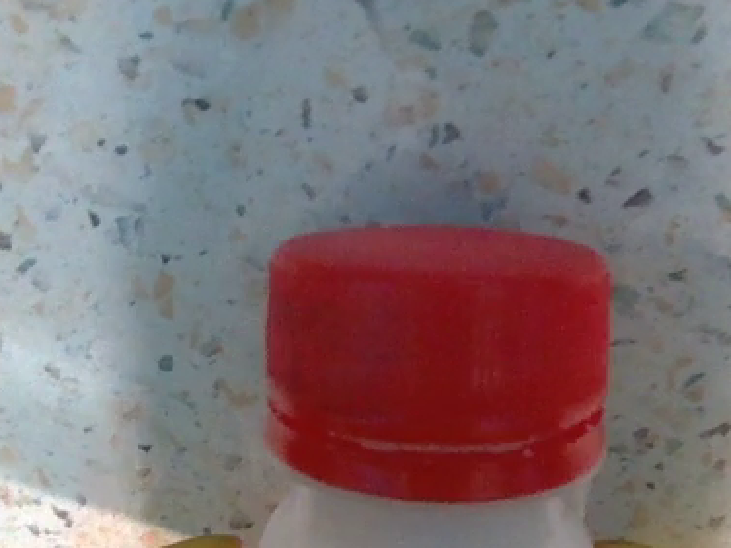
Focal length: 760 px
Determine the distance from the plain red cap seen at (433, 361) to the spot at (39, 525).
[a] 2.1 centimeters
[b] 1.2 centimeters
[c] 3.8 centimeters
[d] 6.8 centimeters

d

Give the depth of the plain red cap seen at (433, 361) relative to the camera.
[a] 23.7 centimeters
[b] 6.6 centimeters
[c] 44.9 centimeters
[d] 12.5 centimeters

b

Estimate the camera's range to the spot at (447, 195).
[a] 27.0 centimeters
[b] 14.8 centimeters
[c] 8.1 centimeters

c

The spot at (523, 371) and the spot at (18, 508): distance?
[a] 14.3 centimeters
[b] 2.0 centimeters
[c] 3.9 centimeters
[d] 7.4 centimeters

d

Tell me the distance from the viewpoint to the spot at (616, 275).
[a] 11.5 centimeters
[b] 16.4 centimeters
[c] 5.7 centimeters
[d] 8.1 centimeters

d

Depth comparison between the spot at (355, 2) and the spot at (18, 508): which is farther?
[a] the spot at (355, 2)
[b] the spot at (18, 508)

b

